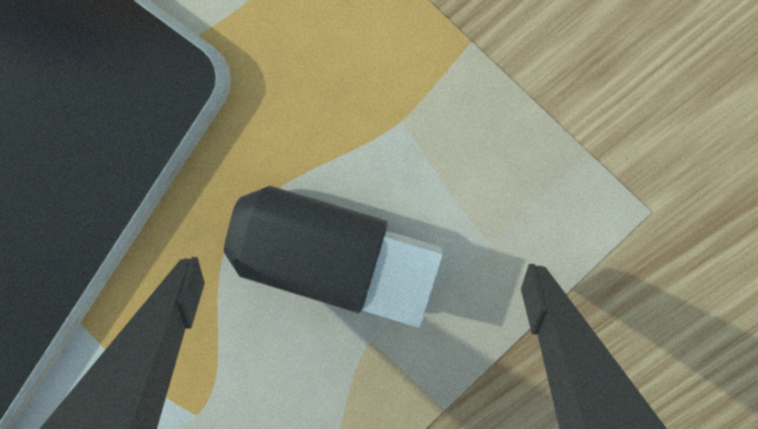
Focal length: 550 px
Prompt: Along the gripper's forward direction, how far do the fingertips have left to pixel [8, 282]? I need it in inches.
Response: 0.4 in

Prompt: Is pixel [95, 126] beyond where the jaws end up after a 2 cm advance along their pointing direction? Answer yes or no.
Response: yes

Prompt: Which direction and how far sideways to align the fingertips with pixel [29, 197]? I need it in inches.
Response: left 3.8 in

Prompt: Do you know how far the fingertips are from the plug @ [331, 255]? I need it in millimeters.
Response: 10 mm

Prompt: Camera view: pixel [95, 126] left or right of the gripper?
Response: left

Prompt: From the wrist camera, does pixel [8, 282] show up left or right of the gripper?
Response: left

